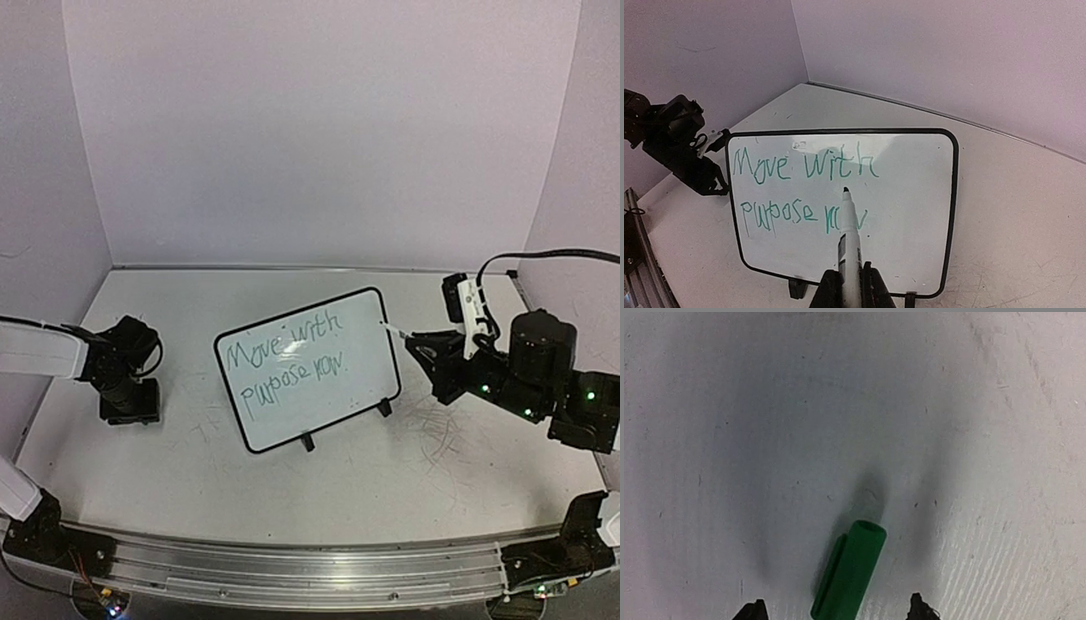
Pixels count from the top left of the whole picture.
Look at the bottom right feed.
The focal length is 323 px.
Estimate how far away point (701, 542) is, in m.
0.105
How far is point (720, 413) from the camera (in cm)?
10.0
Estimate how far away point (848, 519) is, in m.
0.104
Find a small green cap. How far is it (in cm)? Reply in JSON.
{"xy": [850, 580], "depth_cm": 9.9}
